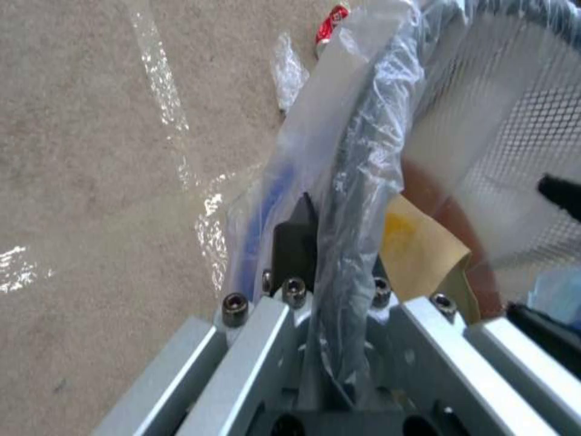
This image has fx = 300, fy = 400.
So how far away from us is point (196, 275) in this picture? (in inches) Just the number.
18.3
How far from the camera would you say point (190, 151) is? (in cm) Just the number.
51.5
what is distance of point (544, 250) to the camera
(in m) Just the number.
0.181
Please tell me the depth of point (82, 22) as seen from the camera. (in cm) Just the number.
49.2
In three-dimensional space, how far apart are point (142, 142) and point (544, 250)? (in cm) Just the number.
51.3
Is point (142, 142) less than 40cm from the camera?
no
